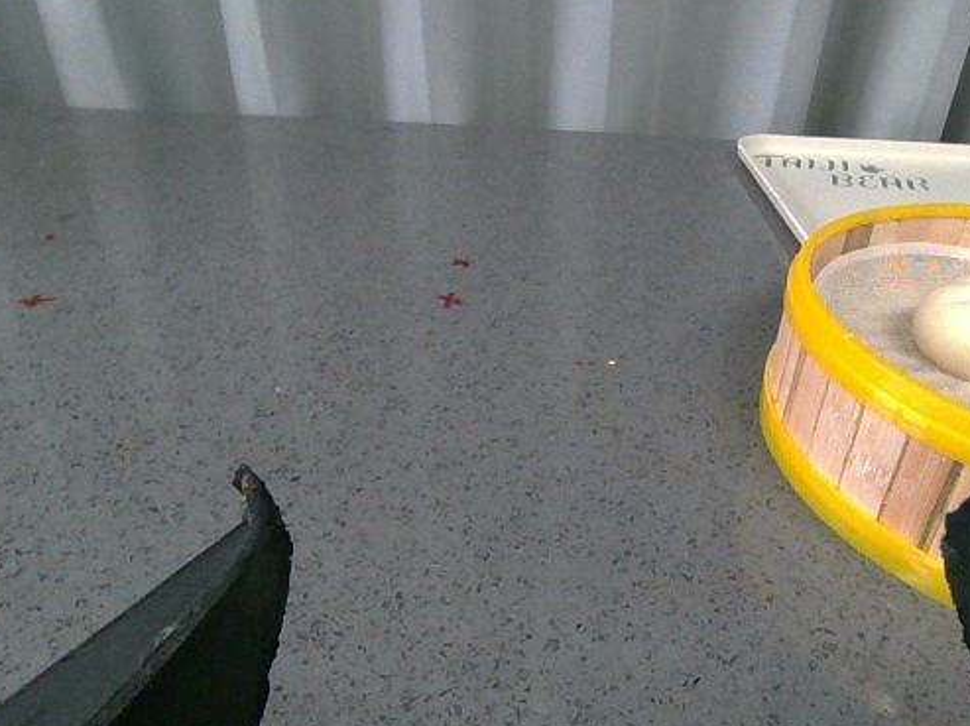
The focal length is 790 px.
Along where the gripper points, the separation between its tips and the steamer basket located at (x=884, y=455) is one hundred twenty-two millimetres.
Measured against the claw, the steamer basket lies right.
